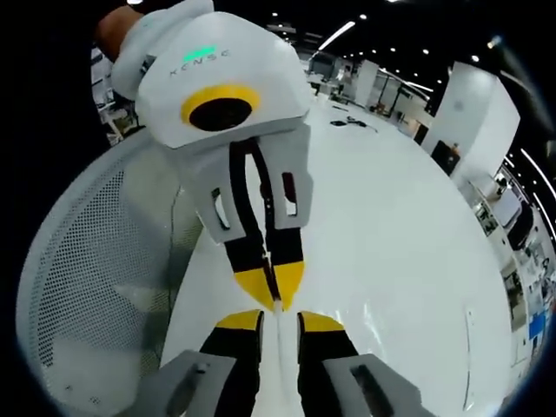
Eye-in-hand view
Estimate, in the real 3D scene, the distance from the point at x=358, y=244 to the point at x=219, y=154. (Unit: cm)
about 27.2 cm

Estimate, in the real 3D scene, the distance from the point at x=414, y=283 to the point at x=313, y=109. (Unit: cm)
about 95.6 cm

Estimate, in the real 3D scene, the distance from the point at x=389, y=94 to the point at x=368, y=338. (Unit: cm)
about 657.0 cm

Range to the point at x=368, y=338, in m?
about 0.189 m

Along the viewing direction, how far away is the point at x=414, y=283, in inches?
about 10.1 in

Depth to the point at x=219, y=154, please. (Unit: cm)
about 9.4 cm

